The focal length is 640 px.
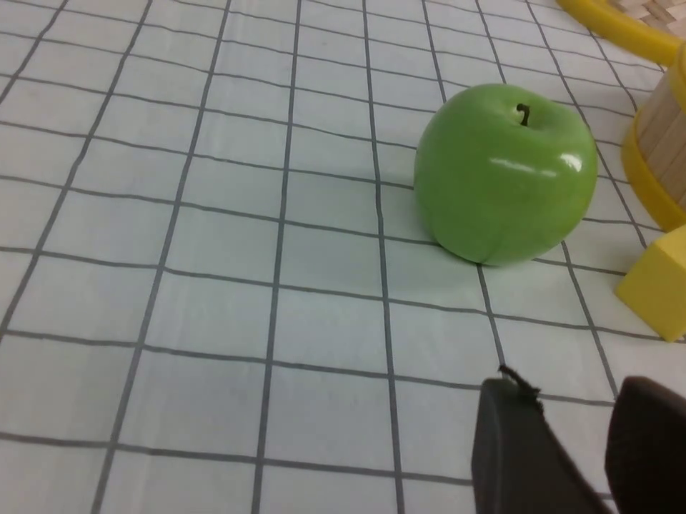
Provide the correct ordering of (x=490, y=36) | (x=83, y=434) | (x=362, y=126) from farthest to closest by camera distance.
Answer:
1. (x=490, y=36)
2. (x=362, y=126)
3. (x=83, y=434)

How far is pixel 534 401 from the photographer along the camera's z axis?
0.342 ft

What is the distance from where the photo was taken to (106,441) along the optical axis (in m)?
0.205

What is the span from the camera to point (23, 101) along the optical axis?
315 millimetres

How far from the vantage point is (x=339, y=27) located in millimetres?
450

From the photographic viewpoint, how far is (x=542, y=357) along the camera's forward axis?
0.901ft

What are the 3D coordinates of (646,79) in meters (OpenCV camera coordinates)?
(0.230, -0.135, 0.504)

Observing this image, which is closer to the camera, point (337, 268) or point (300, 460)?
point (300, 460)

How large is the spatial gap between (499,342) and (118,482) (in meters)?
0.160

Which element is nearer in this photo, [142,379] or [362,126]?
[142,379]

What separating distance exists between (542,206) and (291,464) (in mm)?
145

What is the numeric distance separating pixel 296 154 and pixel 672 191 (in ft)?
0.673

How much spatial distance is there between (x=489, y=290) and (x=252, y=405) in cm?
12.7

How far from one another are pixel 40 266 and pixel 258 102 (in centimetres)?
16.2

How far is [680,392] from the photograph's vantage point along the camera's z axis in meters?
0.279

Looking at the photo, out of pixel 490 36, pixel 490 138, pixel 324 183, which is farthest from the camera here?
pixel 490 36

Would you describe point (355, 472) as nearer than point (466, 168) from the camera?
Yes

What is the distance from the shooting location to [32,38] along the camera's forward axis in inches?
14.04

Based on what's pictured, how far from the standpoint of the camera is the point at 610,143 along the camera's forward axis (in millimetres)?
420

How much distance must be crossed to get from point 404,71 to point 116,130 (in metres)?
0.198

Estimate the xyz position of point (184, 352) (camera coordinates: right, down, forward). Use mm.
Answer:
(-58, 35, 235)

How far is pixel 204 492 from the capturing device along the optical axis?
0.201 meters

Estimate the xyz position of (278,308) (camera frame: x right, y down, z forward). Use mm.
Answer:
(-26, 21, 260)
